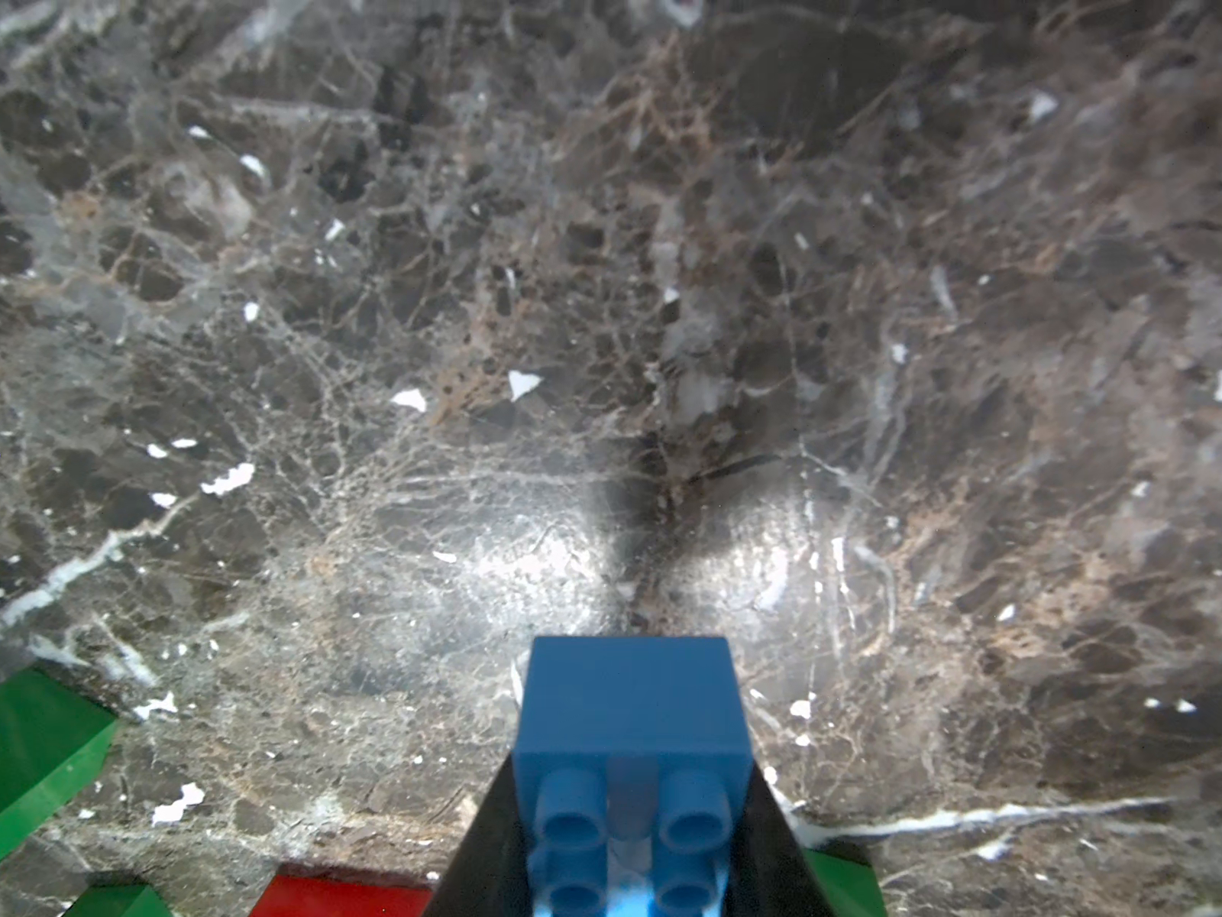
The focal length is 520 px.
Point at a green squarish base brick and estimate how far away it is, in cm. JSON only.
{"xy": [13, 756], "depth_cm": 15.3}
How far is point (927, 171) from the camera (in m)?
0.099
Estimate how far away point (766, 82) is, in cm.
9.6
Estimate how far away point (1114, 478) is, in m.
0.114
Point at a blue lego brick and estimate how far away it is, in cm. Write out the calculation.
Pixel: (634, 753)
Edges: (515, 777), (749, 777)
Apparent size = 749 - 515 = 234 px
Real size ≈ 3.3 cm
Distance from the camera = focal length · real size / apparent size = 520 · 3.3 / 234 = 7.3 cm
